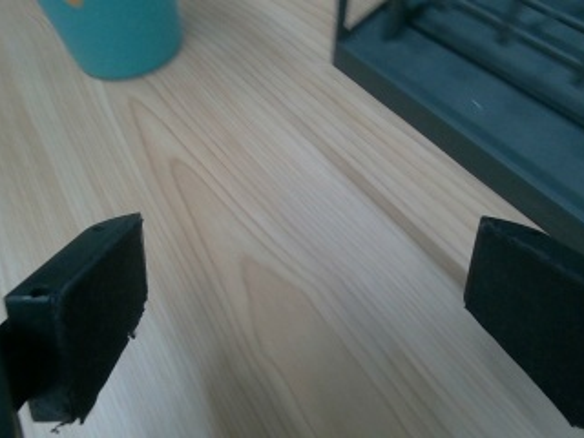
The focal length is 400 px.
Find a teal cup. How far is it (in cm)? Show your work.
Pixel: (119, 33)
Opposite edges: (62, 40), (179, 40)
Apparent span = 179 - 62 = 117 px
Physical span ≈ 5.6 cm
Distance = focal length × physical span / apparent span = 400 × 5.6 / 117 = 19.1 cm
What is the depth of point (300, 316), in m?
0.129
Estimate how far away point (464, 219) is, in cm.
14.7
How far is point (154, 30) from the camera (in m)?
0.193
